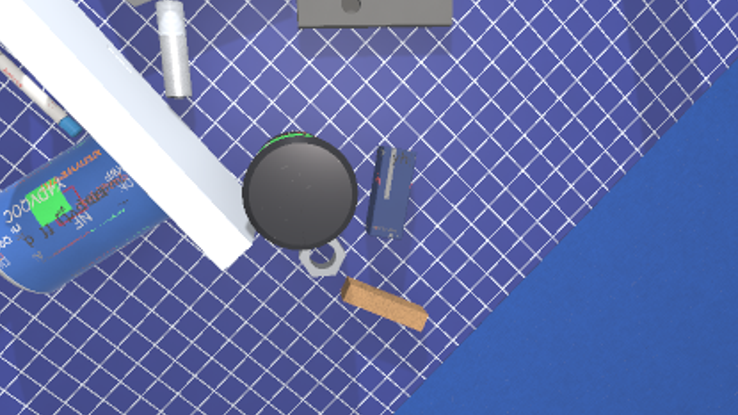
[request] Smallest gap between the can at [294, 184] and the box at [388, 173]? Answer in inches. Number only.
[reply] 1.1
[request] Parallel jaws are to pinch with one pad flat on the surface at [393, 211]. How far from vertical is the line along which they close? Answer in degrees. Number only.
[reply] 0
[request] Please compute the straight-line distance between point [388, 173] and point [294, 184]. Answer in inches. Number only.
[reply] 4.7
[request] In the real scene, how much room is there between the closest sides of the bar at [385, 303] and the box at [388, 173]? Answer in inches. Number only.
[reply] 1.6
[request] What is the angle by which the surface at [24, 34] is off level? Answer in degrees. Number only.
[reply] 0
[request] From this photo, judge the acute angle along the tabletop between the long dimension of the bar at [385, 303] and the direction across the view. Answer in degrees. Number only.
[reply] 25
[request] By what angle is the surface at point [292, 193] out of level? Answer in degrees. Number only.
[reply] 0
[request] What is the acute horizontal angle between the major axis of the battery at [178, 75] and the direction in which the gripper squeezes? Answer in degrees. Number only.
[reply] 86
